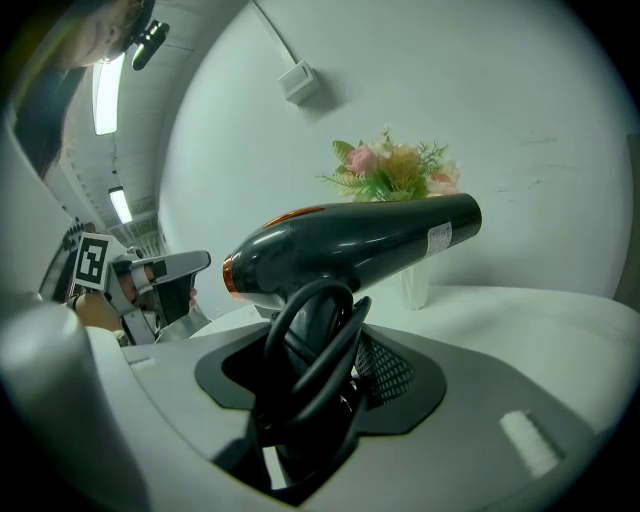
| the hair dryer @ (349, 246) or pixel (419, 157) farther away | pixel (419, 157) |
